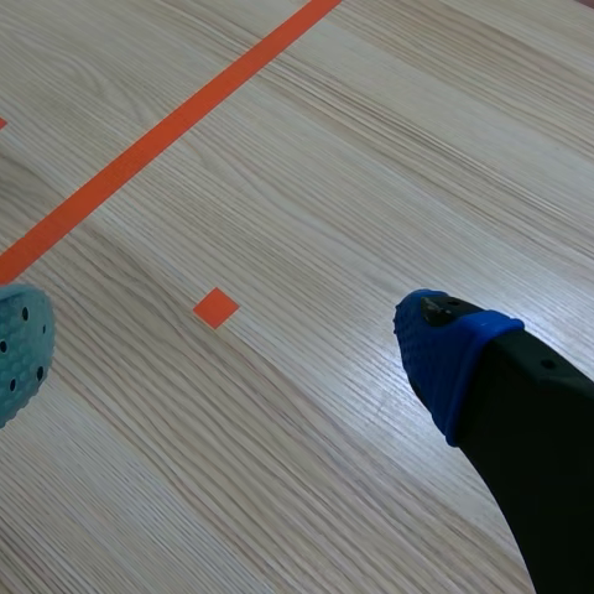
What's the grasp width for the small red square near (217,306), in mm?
19 mm.
